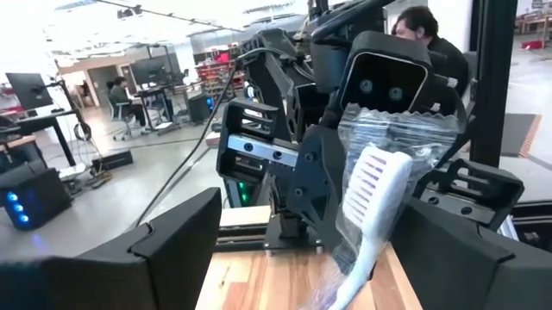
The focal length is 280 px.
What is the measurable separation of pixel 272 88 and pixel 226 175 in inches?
13.62

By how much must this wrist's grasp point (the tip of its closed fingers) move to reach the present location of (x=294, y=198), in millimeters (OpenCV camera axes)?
(1, 7, 69)

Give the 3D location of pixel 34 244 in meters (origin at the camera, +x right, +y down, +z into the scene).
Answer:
(-2.265, 0.814, 2.569)

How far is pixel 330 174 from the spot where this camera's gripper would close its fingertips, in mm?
47

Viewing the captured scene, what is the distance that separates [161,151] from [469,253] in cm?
507.5

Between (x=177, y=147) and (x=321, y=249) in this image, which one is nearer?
(x=321, y=249)

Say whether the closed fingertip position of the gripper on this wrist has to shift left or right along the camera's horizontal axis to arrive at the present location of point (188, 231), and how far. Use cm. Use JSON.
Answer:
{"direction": "left", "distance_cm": 3.4}

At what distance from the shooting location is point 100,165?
408.7cm

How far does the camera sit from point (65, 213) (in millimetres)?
3130

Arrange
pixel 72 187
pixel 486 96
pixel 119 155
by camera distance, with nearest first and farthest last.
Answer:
pixel 486 96 → pixel 72 187 → pixel 119 155

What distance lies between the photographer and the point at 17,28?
3.839m

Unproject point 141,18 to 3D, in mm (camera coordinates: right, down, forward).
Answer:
(-2203, -2260, 4491)

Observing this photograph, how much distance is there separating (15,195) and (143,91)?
8.672 ft

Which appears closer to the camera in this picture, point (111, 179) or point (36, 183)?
point (36, 183)

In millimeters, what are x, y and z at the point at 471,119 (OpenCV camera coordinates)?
(325, -64, 465)

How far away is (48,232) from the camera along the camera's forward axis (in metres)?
2.746

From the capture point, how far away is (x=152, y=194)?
3.272m

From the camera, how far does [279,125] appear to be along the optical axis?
194mm

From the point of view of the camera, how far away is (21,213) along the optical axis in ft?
9.289

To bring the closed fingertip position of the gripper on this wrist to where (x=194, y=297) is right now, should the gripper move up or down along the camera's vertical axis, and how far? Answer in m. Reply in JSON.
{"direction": "down", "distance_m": 0.023}

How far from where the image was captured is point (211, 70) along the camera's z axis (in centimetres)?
492.4

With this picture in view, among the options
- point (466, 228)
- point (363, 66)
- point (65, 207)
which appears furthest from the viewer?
point (65, 207)

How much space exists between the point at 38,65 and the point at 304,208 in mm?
5428

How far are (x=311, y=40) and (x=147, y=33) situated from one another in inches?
205.82

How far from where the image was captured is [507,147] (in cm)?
282.1

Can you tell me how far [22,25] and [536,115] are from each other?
22.596 feet

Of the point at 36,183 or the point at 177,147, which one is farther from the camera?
the point at 177,147
